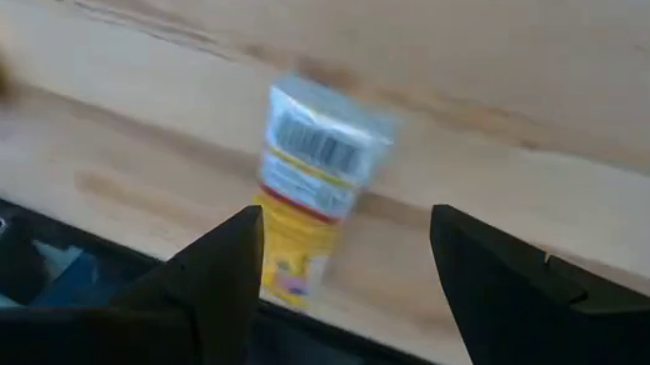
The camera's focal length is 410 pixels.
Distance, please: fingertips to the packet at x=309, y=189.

18 mm.

